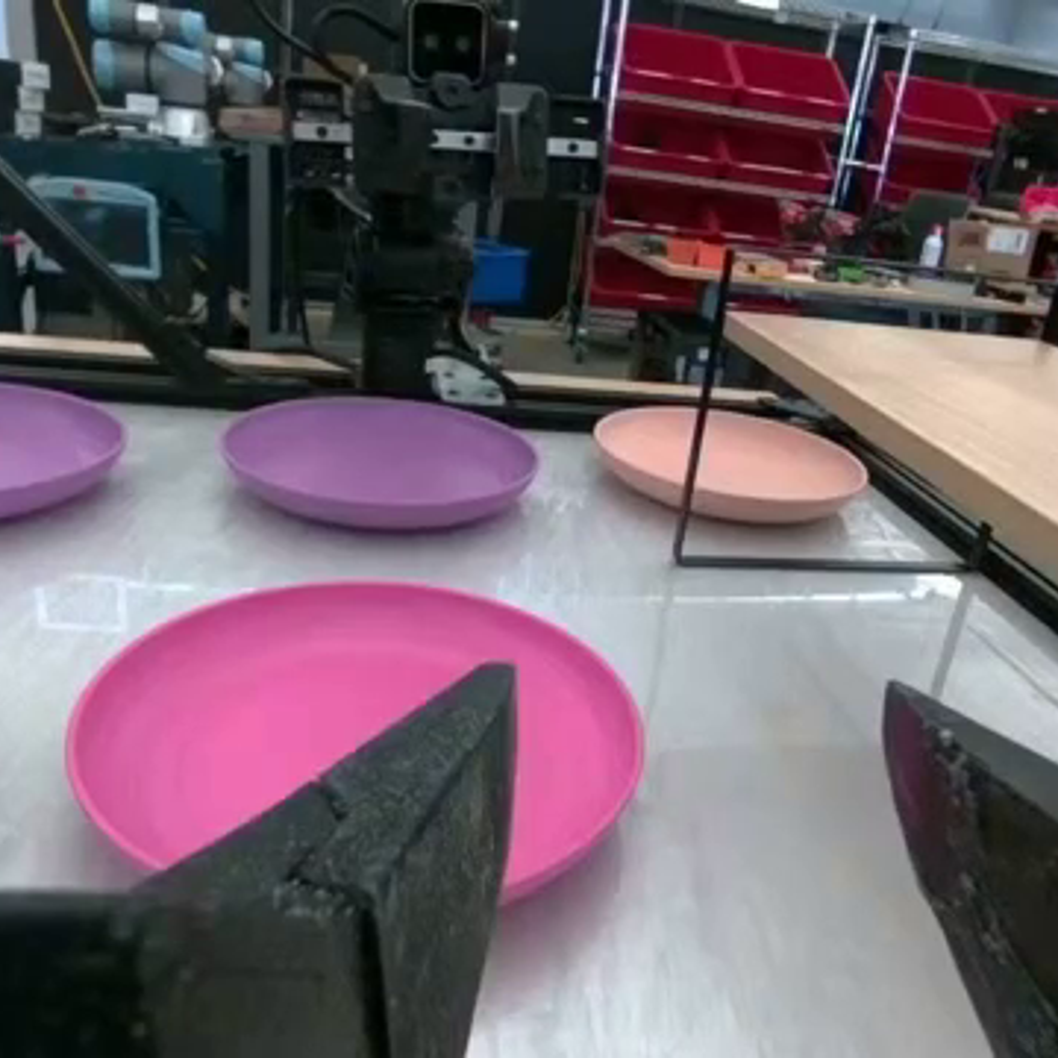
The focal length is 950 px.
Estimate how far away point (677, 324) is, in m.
3.00
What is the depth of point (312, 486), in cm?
56.3
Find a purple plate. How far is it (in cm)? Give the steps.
Location: (360, 459)
Edges: (227, 462), (536, 462)
Span in pixels = 536 - 227 = 309 px
Real span ≈ 18.2 cm
Distance = focal length * real span / span in pixels = 950 * 18.2 / 309 = 56.0 cm
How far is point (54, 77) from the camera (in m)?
2.48
